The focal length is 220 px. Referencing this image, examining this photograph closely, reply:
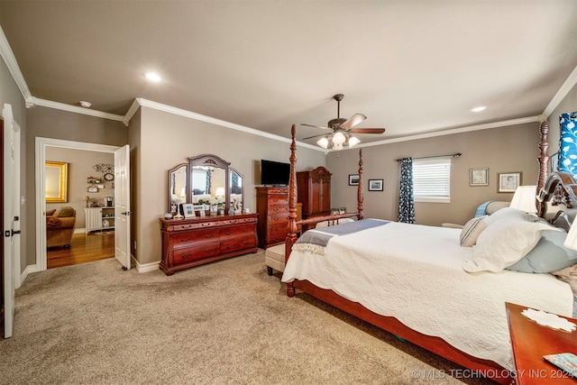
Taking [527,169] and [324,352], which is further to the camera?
[527,169]

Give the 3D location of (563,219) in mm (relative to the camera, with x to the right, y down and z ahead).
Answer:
(2027, 199, 1602)

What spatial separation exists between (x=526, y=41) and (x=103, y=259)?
6.34 m

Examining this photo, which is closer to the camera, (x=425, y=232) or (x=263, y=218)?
(x=425, y=232)

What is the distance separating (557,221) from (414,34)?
189 cm

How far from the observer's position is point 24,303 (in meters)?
2.39

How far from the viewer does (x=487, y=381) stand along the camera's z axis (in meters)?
1.49

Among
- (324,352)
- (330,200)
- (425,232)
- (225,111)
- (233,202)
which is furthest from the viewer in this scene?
(330,200)

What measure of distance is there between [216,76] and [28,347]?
3000 millimetres

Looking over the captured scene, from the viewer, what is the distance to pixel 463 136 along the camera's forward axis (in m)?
4.48

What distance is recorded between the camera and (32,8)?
1.62 meters

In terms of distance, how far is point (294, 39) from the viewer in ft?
6.32

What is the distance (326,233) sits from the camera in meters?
2.42

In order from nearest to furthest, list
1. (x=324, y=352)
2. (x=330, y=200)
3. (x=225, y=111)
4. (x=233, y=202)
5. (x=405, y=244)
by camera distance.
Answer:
(x=324, y=352), (x=405, y=244), (x=225, y=111), (x=233, y=202), (x=330, y=200)

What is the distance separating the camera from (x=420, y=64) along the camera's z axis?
2.29 metres

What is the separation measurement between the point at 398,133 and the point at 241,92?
371 cm

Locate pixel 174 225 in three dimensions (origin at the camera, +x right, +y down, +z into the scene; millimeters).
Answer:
(-1697, 496, 3238)

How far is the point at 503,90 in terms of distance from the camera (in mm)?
2812

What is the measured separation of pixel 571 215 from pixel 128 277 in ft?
15.4

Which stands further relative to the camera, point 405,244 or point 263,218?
point 263,218

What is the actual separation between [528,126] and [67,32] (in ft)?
21.2

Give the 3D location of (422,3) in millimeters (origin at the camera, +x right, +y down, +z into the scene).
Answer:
(952, -1346, 1548)

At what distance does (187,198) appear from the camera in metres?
3.81
